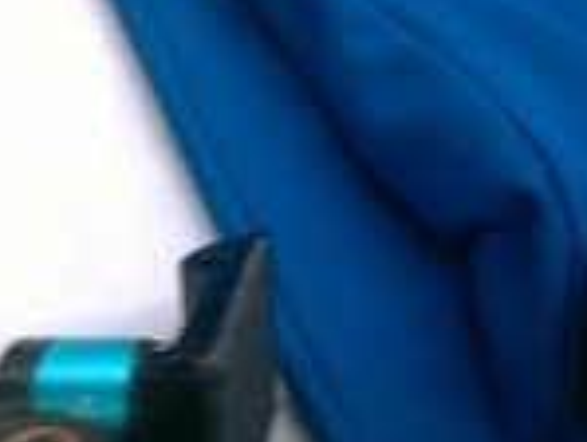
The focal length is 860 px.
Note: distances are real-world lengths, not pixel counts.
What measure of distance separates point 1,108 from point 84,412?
0.070 m

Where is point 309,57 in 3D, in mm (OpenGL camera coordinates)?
(3, 24, -132)

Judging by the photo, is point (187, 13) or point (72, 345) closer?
point (72, 345)

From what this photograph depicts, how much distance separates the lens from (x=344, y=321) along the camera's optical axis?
10.4cm

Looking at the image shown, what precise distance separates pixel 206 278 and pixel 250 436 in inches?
0.68

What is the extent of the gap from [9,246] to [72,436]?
5.4 cm

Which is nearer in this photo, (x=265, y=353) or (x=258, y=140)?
(x=265, y=353)

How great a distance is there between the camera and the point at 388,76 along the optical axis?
12.2 centimetres

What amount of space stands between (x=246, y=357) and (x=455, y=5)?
86mm

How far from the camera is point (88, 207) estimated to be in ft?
0.413

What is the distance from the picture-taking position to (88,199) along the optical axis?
127 millimetres

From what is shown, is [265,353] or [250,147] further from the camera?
[250,147]

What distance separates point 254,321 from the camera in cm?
8.9

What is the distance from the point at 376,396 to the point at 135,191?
51 millimetres

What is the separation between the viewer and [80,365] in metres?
0.082

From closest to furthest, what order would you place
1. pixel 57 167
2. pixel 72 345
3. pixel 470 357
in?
pixel 72 345 → pixel 470 357 → pixel 57 167

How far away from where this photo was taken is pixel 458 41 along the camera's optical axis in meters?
0.134

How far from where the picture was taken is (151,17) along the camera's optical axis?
0.147 m

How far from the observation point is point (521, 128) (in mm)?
115

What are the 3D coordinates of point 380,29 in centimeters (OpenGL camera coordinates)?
(1.3, 2.7, -12.5)

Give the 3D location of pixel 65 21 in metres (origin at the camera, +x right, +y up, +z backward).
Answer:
(-0.038, 0.033, -0.149)

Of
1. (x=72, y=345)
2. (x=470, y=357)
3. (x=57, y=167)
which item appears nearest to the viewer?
(x=72, y=345)
